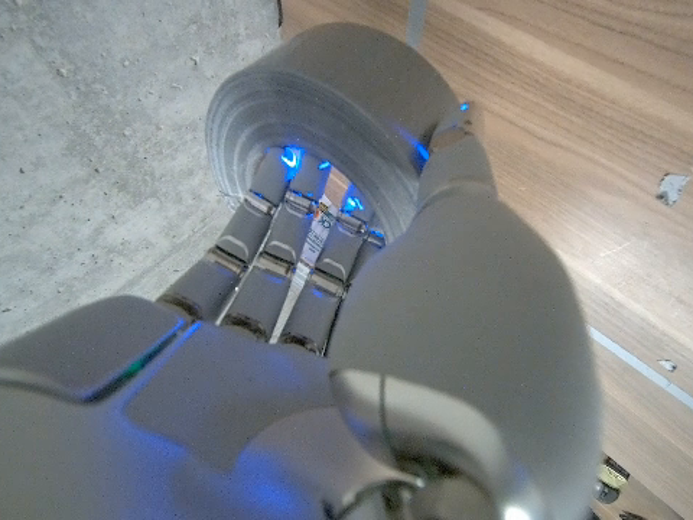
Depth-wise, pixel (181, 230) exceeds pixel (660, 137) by 301 mm.
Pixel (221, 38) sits 447 mm from the camera.
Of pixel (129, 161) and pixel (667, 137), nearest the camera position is pixel (667, 137).
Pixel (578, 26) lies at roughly 251 mm from the camera.
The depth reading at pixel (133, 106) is 407 mm.
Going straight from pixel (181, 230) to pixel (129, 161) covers 142 mm.
